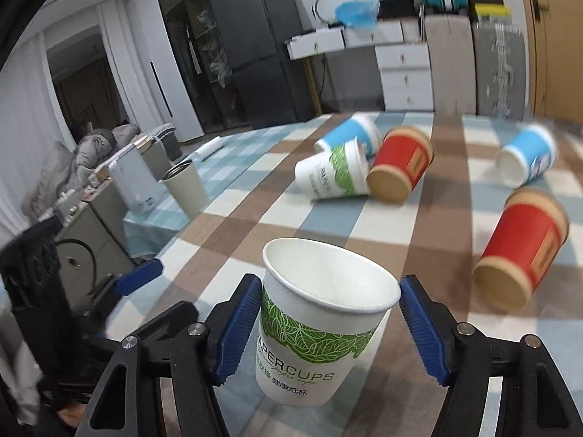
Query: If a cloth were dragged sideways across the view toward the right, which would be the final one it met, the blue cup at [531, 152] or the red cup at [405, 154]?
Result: The blue cup.
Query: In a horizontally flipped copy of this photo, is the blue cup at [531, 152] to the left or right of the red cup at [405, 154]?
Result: Left.
